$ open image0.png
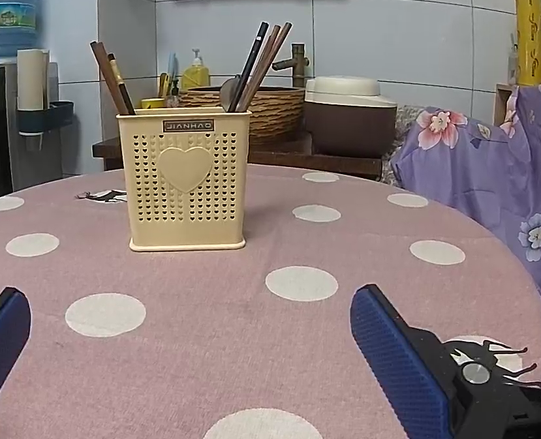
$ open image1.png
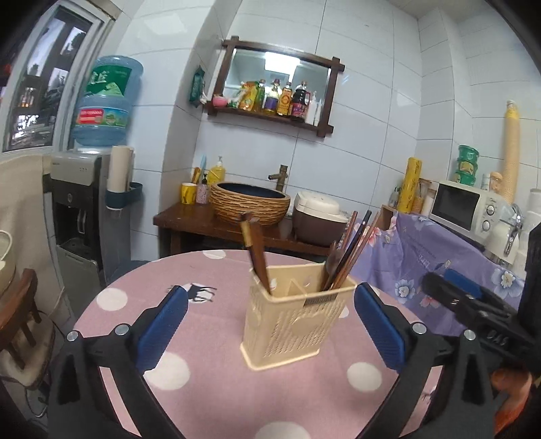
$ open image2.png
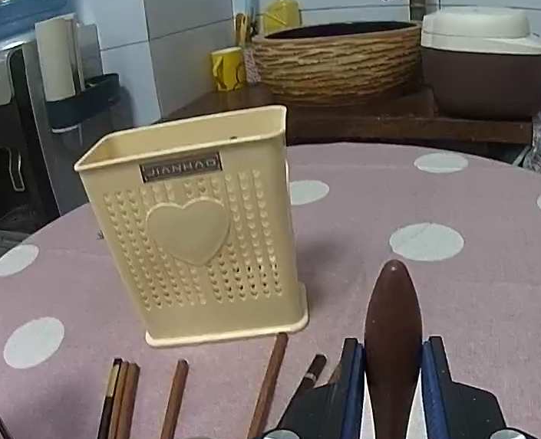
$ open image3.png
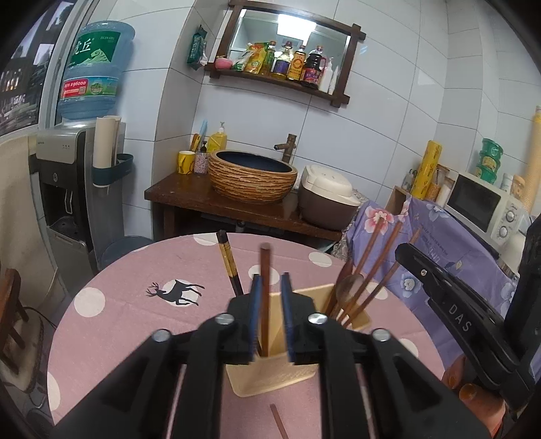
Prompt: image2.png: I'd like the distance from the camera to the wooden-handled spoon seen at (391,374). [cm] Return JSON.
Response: {"result_cm": 11.6}

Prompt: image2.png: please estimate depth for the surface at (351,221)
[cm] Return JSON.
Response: {"result_cm": 49.1}

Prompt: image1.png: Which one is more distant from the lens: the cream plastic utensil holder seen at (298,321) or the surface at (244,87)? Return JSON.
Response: {"result": "surface at (244,87)"}

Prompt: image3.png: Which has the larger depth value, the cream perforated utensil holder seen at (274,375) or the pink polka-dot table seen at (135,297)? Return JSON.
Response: {"result": "pink polka-dot table"}

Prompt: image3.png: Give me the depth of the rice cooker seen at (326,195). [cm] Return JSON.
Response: {"result_cm": 68.8}

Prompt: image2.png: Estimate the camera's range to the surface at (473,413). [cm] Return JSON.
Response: {"result_cm": 8.3}

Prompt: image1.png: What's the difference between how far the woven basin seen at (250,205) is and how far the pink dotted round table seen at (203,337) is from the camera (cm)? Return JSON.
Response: {"result_cm": 52.6}

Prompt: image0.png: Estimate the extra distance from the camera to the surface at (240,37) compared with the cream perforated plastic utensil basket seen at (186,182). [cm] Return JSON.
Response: {"result_cm": 91.1}

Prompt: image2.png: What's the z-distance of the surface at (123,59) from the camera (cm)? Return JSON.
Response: {"result_cm": 104.8}

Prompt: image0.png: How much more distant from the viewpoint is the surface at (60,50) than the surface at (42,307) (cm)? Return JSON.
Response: {"result_cm": 71.8}

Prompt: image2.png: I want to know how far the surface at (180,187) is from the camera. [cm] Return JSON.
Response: {"result_cm": 29.9}

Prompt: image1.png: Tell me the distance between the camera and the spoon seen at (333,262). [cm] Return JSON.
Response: {"result_cm": 30.0}

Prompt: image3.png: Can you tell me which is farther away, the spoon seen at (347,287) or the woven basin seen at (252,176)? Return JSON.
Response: {"result": "woven basin"}

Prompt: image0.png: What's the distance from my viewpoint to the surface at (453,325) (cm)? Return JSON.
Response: {"result_cm": 32.5}

